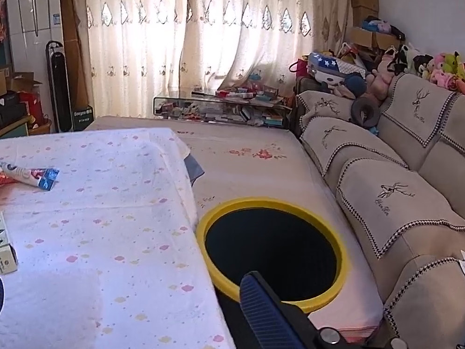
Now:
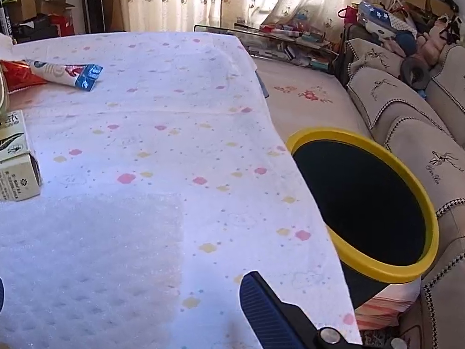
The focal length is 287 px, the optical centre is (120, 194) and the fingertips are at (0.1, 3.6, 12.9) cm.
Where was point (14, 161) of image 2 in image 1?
[0, 249]
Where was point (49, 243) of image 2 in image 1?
[24, 299]
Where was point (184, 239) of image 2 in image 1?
[105, 295]
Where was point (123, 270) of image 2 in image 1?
[67, 312]
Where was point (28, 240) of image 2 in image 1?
[12, 298]
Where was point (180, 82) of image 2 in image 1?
[117, 180]
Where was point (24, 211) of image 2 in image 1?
[8, 280]
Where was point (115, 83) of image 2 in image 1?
[68, 183]
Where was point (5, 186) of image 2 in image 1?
out of view
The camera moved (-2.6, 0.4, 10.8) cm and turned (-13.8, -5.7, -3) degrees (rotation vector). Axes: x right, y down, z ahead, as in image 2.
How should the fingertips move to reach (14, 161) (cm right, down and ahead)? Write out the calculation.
Same point in image 1: (0, 249)
Lens distortion: too large to triangulate
Depth by eye ≈ 17.3 cm
Right of the camera ≈ -6.8 cm
Down from the camera ≈ -2.1 cm
From the fingertips = (right, down, depth) - fingertips = (-6.8, -2.1, 17.3) - (0.1, 3.6, 12.9) = (-6.9, -5.7, 4.4) cm
Between the fingers? no
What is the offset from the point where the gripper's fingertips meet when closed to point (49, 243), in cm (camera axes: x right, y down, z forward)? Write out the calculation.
Same point in image 1: (24, 299)
Lens distortion: too large to triangulate
Depth by eye ≈ 15.2 cm
Right of the camera = (x - centre x) * depth / focal length = (49 - 120) * 15.2 / 287 = -3.8 cm
Down from the camera = (y - centre y) * depth / focal length = (243 - 194) * 15.2 / 287 = 2.6 cm
From the fingertips = (right, down, depth) - fingertips = (-3.8, 2.6, 15.2) - (0.1, 3.6, 12.9) = (-3.9, -1.0, 2.3) cm
Between the fingers? no
